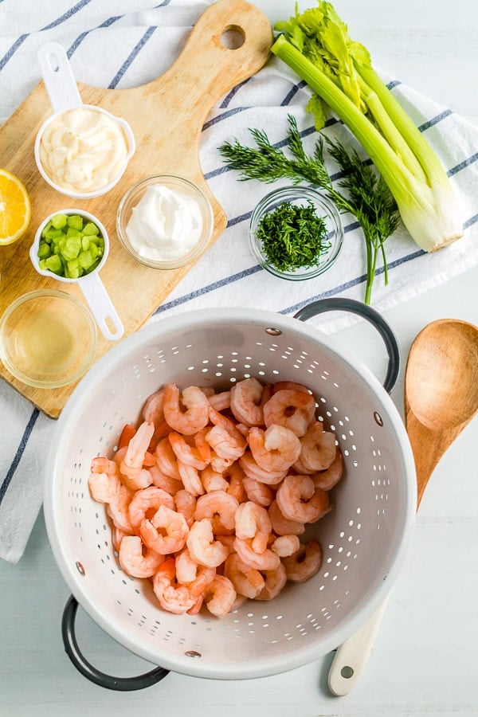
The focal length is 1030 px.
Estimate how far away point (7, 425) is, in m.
0.812
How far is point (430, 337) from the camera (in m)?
0.840
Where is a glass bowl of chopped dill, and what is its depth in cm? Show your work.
Pixel: (295, 233)
Opposite edges: (267, 194), (324, 271)
Size in the image = √((324 - 267)² + (271 - 194)²) = 96 px
Real size ≈ 7.7 cm
Depth = focal length · real size / size in the image = 1030 · 7.7 / 96 = 82.6 cm
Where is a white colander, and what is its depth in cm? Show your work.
Pixel: (341, 532)
Opposite edges: (140, 685), (328, 303)
Size in the image = √((328 - 140)² + (685 - 303)²) = 426 px
Real size ≈ 29.3 cm
Depth = focal length · real size / size in the image = 1030 · 29.3 / 426 = 70.8 cm
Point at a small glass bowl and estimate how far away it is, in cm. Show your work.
Pixel: (172, 186)
Opposite edges: (118, 206), (212, 232)
Size in the image = √((212 - 118)² + (232 - 206)²) = 98 px
Real size ≈ 7.7 cm
Depth = focal length · real size / size in the image = 1030 · 7.7 / 98 = 80.9 cm
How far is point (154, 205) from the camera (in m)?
0.788
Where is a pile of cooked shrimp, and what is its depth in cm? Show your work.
Pixel: (220, 492)
Opposite edges: (124, 571), (315, 406)
Size in the image = √((315 - 124)² + (571 - 406)²) = 252 px
Real size ≈ 18.4 cm
Depth = focal length · real size / size in the image = 1030 · 18.4 / 252 = 75.2 cm
